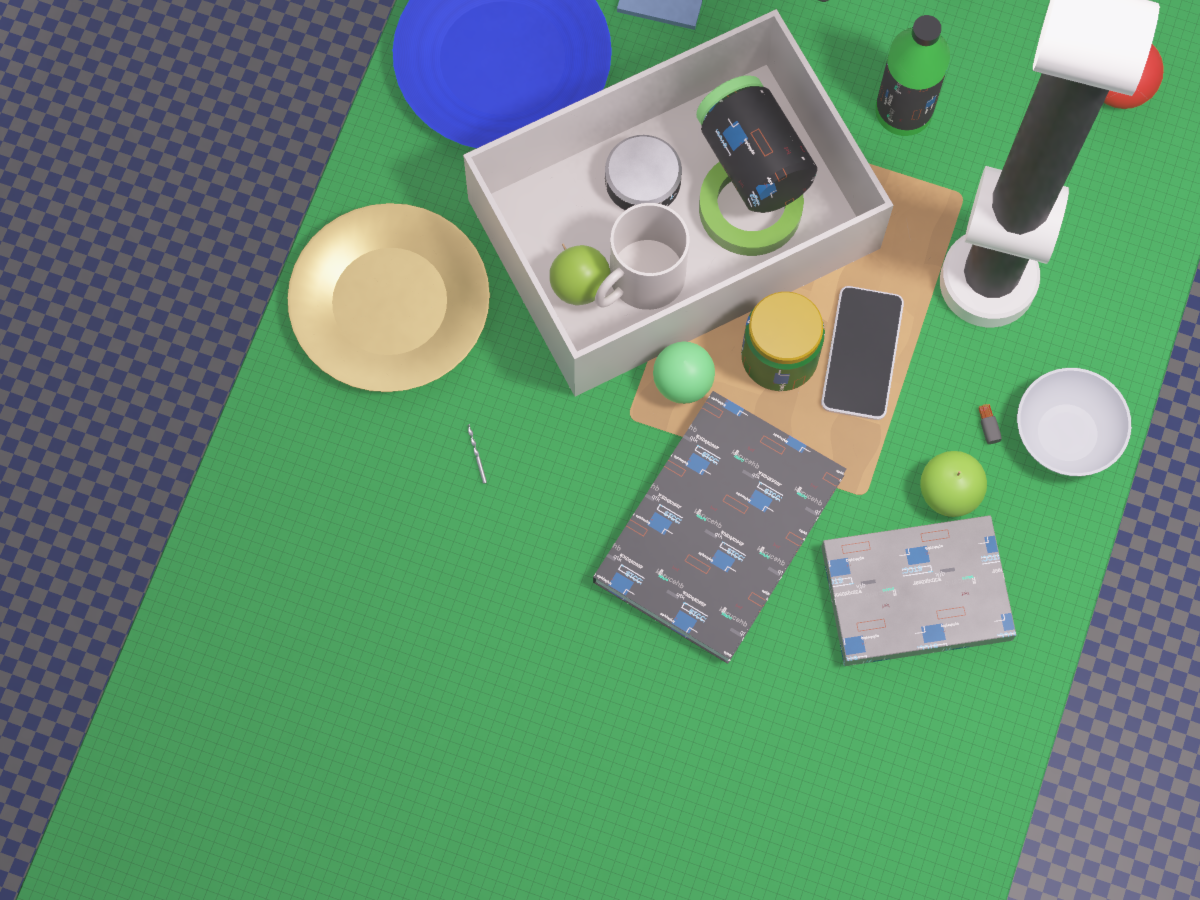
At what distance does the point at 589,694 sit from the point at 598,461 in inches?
10.05

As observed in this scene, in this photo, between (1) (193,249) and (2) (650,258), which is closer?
(2) (650,258)

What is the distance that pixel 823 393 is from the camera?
2.681 metres

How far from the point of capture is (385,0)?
12.365 ft

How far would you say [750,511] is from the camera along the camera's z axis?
8.604 feet

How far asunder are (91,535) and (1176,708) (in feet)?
5.060

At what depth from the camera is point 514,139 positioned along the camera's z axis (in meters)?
2.653

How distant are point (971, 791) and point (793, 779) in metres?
0.184

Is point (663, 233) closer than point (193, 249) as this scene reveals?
Yes

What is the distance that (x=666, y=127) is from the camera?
278.0 centimetres

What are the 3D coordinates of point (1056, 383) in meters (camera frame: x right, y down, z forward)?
(0.492, -0.072, 2.668)

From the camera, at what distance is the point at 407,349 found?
106.20 inches

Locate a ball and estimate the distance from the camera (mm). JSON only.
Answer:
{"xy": [684, 372], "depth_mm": 2626}

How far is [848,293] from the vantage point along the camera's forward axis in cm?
271.5

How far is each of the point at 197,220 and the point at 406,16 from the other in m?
0.945

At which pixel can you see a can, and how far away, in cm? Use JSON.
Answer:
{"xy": [643, 172], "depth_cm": 272.5}

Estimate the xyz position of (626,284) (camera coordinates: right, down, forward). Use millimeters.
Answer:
(29, -178, 2663)

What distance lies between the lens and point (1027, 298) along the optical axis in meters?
2.687
